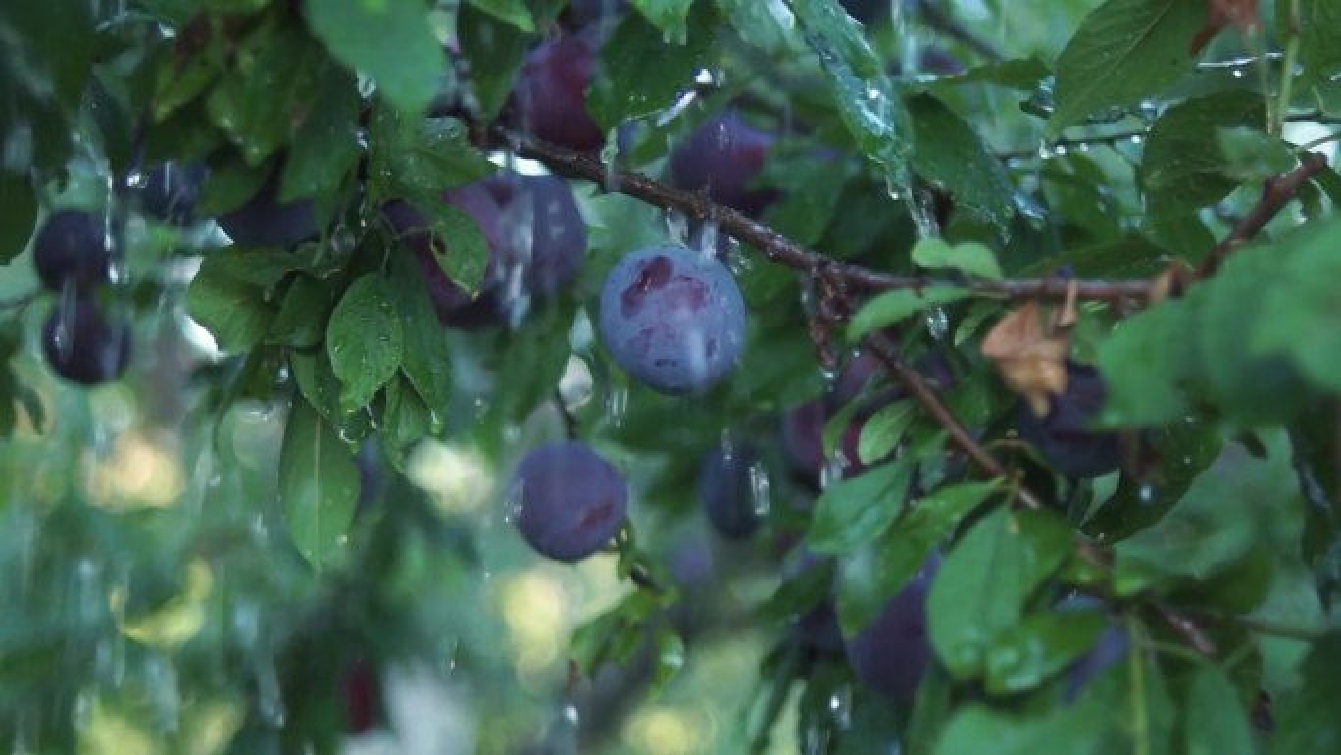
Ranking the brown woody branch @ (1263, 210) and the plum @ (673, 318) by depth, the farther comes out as the plum.
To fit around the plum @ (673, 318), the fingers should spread 0.042 m.
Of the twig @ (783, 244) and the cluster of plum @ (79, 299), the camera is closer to the twig.
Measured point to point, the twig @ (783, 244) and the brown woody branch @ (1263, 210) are 0.149 m apart.
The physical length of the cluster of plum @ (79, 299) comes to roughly 0.062 m.
